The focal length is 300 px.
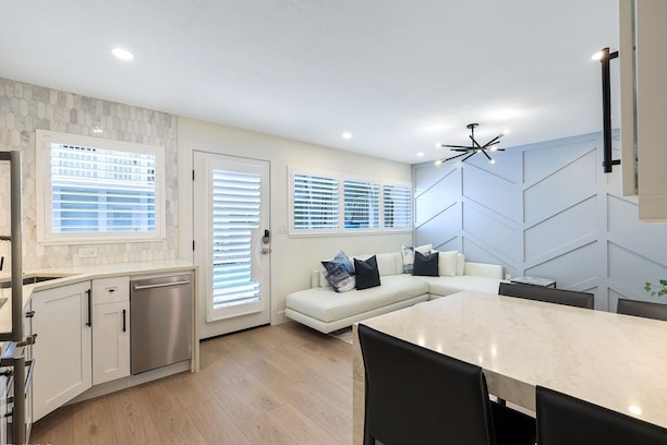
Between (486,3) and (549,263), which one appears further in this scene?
(549,263)

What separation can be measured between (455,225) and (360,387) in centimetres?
460

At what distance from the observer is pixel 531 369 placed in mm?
932

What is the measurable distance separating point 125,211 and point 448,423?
124 inches

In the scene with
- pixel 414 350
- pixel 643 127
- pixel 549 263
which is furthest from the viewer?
pixel 549 263

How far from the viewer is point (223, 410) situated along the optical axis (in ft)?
7.03

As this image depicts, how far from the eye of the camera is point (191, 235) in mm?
3275

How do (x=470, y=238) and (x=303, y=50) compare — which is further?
(x=470, y=238)

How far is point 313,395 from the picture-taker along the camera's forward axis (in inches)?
91.8

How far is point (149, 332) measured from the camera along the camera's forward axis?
2489 millimetres

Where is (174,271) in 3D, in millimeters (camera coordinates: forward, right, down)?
(2597, -1362, 418)

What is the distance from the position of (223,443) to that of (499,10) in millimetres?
2973

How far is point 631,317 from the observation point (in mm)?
1411

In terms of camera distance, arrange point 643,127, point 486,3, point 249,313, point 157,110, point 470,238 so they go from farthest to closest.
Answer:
1. point 470,238
2. point 249,313
3. point 157,110
4. point 486,3
5. point 643,127

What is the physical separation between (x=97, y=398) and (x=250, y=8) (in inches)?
115

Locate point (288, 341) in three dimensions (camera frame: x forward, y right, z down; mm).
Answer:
(3376, -505, 1333)

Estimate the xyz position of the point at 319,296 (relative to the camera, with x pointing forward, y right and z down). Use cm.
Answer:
(371, -17, 90)

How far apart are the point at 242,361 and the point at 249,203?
5.79ft

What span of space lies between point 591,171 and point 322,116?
362cm

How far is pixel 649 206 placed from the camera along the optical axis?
1.45ft

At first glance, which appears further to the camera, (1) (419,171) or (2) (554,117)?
(1) (419,171)

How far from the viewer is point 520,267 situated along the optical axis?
463 cm

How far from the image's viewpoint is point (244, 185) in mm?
3670
